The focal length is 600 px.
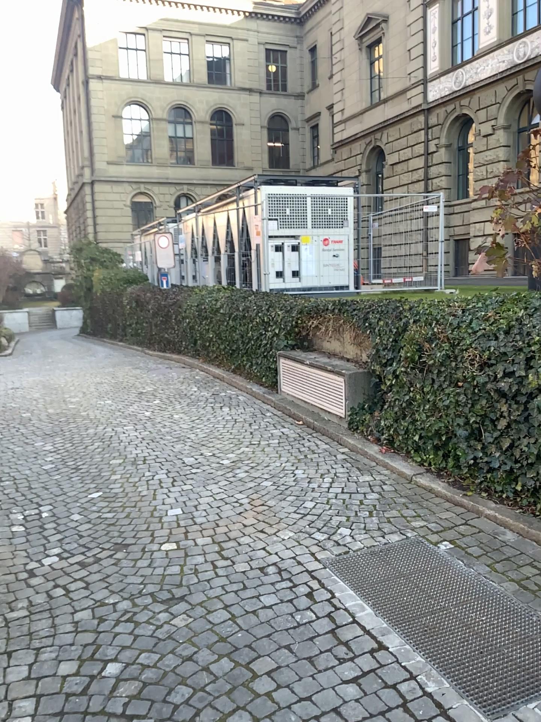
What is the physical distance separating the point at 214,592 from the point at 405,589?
3.16 ft

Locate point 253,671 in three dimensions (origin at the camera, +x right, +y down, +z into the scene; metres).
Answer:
(-0.06, 1.30, 2.45)

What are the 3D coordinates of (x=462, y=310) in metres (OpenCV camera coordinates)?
(1.41, -0.31, 4.38)

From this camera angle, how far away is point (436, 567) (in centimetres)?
318

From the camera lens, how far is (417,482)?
4.40 meters

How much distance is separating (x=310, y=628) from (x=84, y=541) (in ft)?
5.40

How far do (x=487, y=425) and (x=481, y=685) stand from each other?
195 cm

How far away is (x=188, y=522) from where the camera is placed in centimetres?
393

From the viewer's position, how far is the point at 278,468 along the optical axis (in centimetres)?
487

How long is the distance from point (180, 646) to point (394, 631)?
0.94m

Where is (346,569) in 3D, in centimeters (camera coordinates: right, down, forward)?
(41, 116, 321)

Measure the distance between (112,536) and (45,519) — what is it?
0.60m

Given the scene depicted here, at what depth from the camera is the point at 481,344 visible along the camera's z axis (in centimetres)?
404

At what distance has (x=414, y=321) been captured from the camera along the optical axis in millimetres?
4805

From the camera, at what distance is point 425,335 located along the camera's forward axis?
455cm

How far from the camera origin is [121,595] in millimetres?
3066

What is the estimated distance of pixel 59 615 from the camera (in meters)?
2.91
